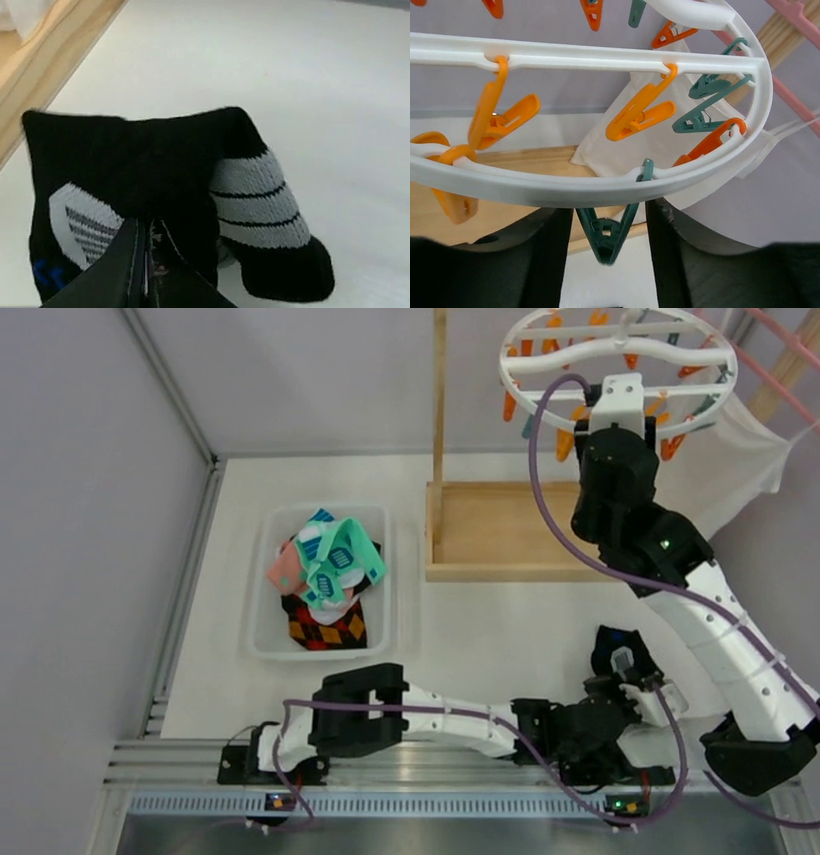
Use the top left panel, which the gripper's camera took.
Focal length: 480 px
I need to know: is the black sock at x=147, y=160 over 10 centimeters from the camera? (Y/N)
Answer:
Y.
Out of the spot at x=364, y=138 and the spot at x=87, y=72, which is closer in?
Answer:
The spot at x=364, y=138.
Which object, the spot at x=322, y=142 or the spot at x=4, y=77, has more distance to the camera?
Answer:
The spot at x=4, y=77.
